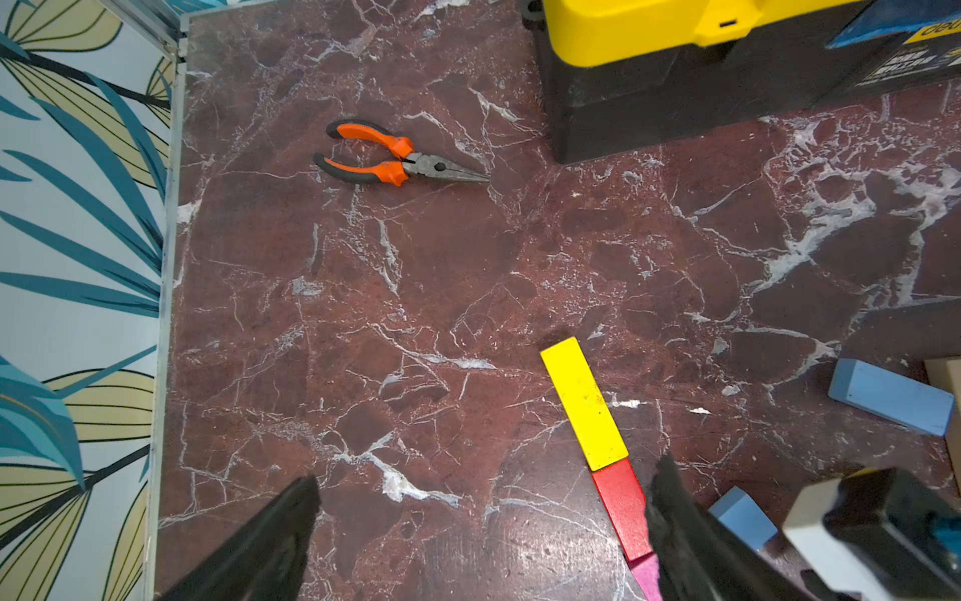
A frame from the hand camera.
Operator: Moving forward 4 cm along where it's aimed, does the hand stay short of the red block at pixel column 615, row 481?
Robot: yes
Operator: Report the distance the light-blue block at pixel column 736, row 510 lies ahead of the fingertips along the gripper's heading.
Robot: 3.3 in
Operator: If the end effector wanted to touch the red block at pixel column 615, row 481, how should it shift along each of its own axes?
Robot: right 3.9 in / down 5.3 in / forward 4.0 in
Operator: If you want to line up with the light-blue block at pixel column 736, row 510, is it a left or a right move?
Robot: right
